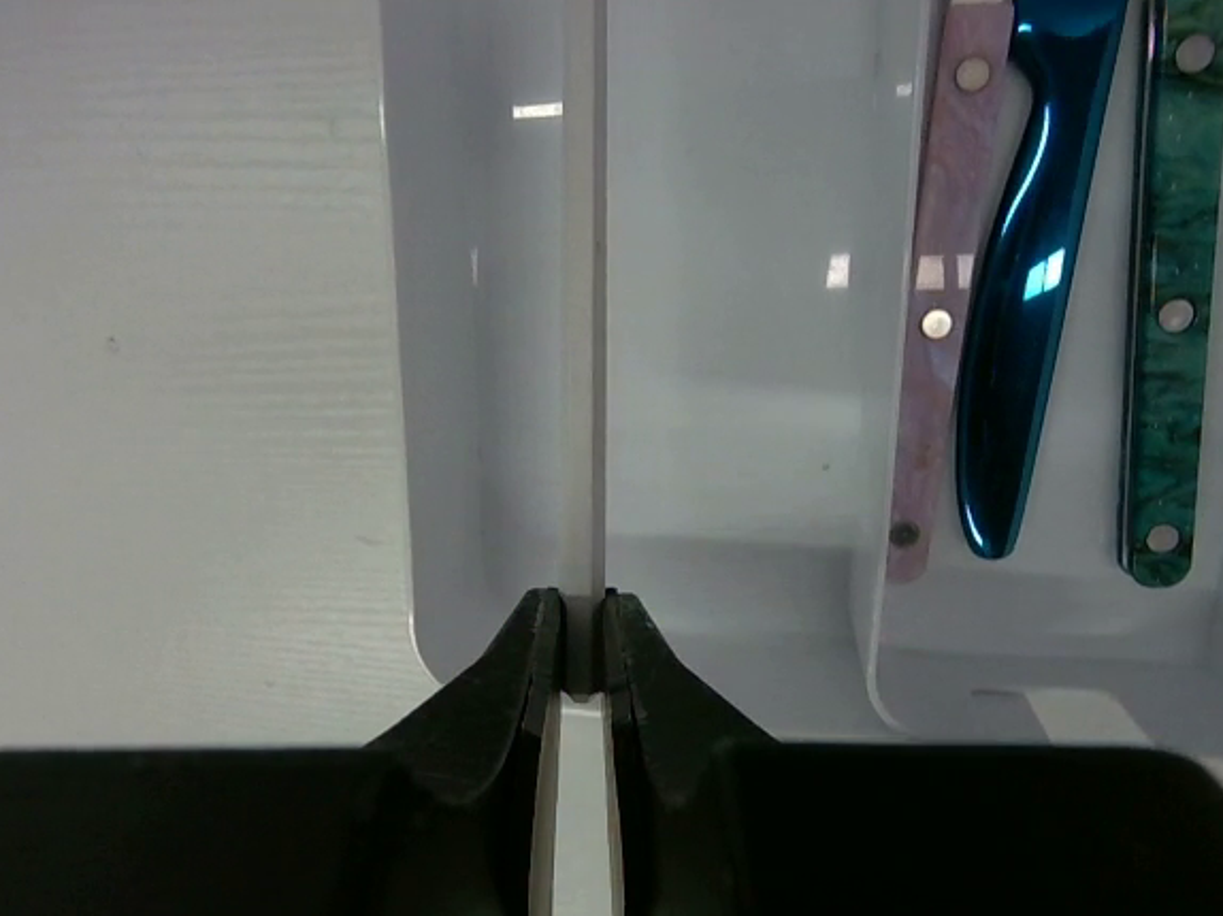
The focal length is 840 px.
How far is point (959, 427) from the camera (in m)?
0.18
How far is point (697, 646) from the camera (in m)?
0.21
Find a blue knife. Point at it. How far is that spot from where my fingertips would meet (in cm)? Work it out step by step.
Where the fingertips would meet: pixel (580, 610), depth ~ 14.9 cm
Blue knife: pixel (1068, 26), depth ~ 15.0 cm
Forward = object depth - fingertip depth = 15.0 - 14.9 = 0.1 cm
Right of the fingertips ~ 8.8 cm
Down from the fingertips ~ -10.5 cm
Distance = sqrt(forward**2 + right**2 + down**2) = sqrt(0.1**2 + 8.8**2 + (-10.5)**2) = 13.7 cm
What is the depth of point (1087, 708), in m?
0.18
